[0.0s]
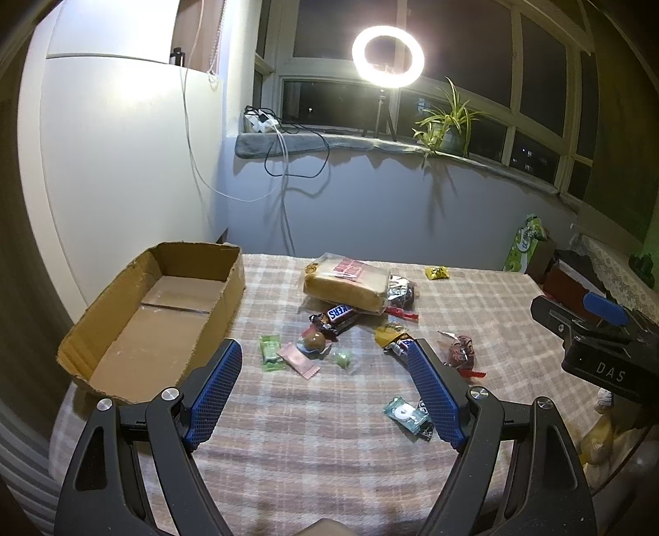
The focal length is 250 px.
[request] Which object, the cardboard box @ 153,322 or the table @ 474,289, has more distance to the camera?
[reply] the table
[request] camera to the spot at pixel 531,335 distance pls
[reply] 308 millimetres
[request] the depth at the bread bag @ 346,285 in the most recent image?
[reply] 315 millimetres
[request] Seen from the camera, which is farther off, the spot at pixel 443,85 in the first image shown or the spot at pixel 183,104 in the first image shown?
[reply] the spot at pixel 443,85 in the first image shown
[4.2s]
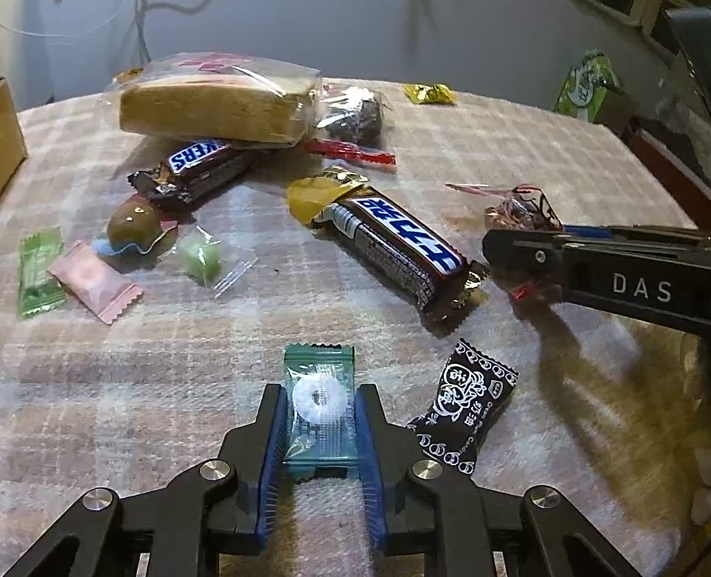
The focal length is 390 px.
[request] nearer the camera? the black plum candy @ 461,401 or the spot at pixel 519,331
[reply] the black plum candy @ 461,401
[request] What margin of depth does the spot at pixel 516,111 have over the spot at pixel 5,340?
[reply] 236 millimetres
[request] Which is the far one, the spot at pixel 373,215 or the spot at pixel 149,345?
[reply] the spot at pixel 373,215
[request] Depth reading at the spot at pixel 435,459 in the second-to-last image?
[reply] 172 millimetres
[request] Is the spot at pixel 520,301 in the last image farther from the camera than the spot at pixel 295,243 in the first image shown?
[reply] no
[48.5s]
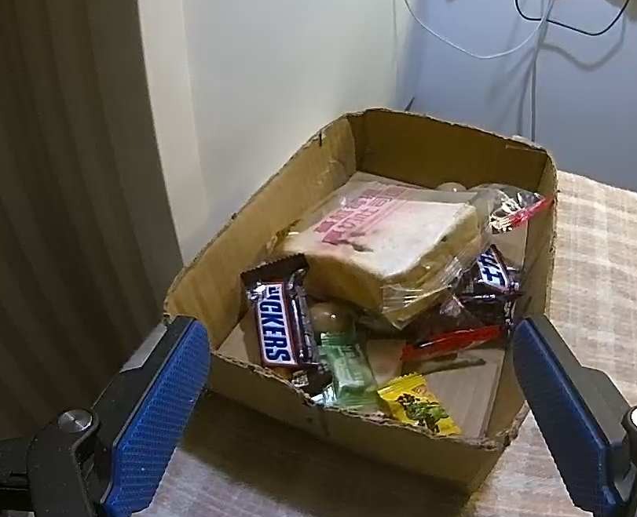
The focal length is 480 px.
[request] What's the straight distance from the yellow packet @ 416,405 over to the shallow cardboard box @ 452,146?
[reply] 216 millimetres
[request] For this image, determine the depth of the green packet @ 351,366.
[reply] 234 millimetres
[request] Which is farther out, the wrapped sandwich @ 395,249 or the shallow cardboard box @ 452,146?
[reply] the shallow cardboard box
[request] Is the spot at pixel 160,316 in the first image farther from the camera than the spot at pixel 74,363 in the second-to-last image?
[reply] yes
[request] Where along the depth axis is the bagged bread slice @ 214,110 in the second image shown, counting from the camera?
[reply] 175 millimetres
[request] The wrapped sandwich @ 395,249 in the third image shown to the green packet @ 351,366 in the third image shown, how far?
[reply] 63 millimetres
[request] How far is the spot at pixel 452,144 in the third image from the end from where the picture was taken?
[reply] 672 millimetres
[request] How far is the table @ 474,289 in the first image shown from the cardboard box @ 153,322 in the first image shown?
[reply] 520 millimetres
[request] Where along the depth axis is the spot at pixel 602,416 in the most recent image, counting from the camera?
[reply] 70 millimetres
